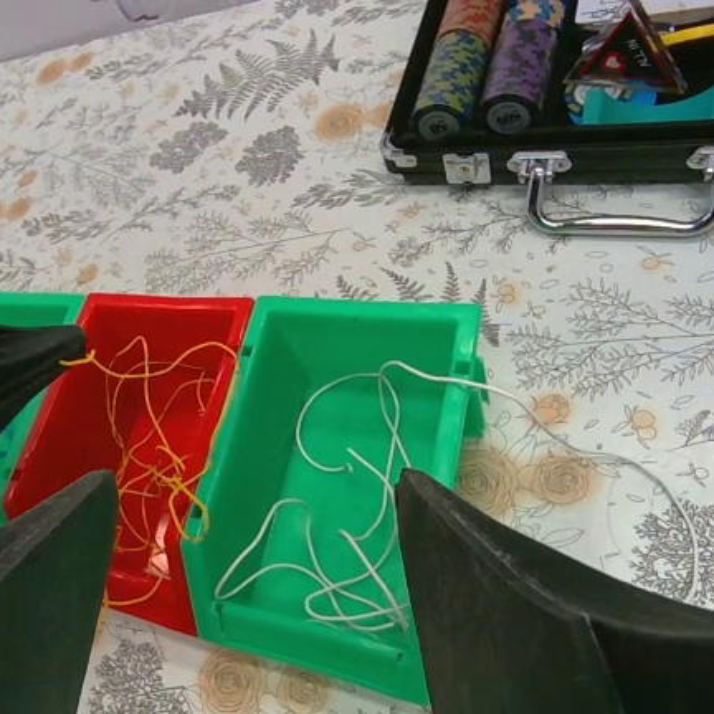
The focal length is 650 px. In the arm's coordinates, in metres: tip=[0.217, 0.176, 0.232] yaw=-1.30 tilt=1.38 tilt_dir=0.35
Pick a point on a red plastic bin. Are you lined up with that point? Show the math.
Red plastic bin: at (71, 442)
Going straight down, the gripper lands at: (427, 632)
Offset right in the image ≈ -0.192 m
Offset up in the image ≈ 0.113 m
Image right, in the arm's axes = (cos(yaw), sin(yaw)) = (cos(-1.30), sin(-1.30)) = (0.267, -0.964)
Image up, in the arm's axes = (-sin(yaw), cos(yaw)) = (0.964, 0.267)
Move = offset right × image right + offset up × image up = -0.192 × (0.267, -0.964) + 0.113 × (0.964, 0.267) = (0.058, 0.215) m
New position = tip + move = (0.217, 0.176) + (0.058, 0.215) = (0.275, 0.391) m
Length of the move = √(0.058² + 0.215²) = 0.223 m
Lined up (within 0.02 m)? 0.223 ≥ 0.02, so no
